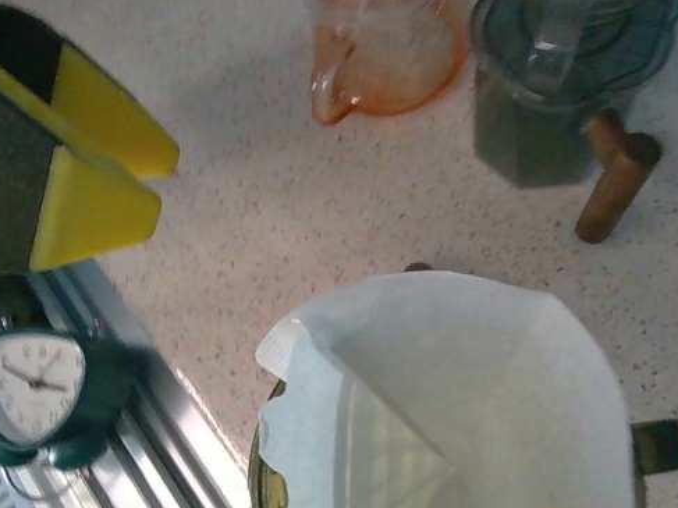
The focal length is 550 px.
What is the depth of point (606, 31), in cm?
24.7
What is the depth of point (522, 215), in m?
0.342
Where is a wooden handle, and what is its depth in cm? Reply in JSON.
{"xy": [632, 163], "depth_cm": 24.3}
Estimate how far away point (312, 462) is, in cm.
14.3
